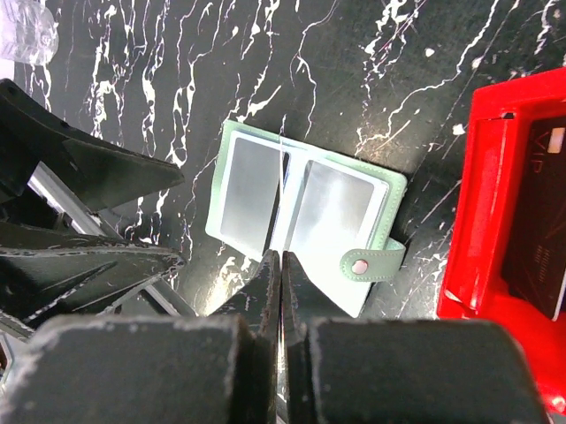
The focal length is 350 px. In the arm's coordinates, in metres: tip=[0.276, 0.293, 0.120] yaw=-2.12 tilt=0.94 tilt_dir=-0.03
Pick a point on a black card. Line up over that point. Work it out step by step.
Black card: at (535, 255)
Where the gripper would land: (365, 233)
Error right in the picture ~ 0.090 m
Error up in the picture ~ -0.001 m
Picture right, in the arm's axes = (cos(yaw), sin(yaw)) = (cos(-2.12), sin(-2.12)) = (-0.522, -0.853)
Picture up, in the arm's axes = (-sin(yaw), cos(yaw)) = (0.853, -0.522)
Move = error right * picture right + error up * picture up = 0.090 * (-0.522, -0.853) + (-0.001) * (0.853, -0.522) = (-0.048, -0.076) m
Target = tip + move = (0.276, 0.293) + (-0.048, -0.076) = (0.228, 0.217) m
Distance to move = sqrt((-0.048)**2 + (-0.076)**2) = 0.090 m
Lined up to begin with (within 0.02 m)? 0.090 >= 0.02, so no
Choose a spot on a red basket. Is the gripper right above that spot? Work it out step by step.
Red basket: at (474, 291)
Where the gripper would land: (365, 233)
Error right in the picture ~ 0.067 m
Error up in the picture ~ -0.020 m
Picture right, in the arm's axes = (cos(yaw), sin(yaw)) = (cos(-2.12), sin(-2.12)) = (-0.522, -0.853)
Picture up, in the arm's axes = (-sin(yaw), cos(yaw)) = (0.853, -0.522)
Move = error right * picture right + error up * picture up = 0.067 * (-0.522, -0.853) + (-0.020) * (0.853, -0.522) = (-0.052, -0.047) m
Target = tip + move = (0.276, 0.293) + (-0.052, -0.047) = (0.224, 0.246) m
Distance to move = sqrt((-0.052)**2 + (-0.047)**2) = 0.070 m
Lined up (within 0.02 m)? 0.070 >= 0.02, so no
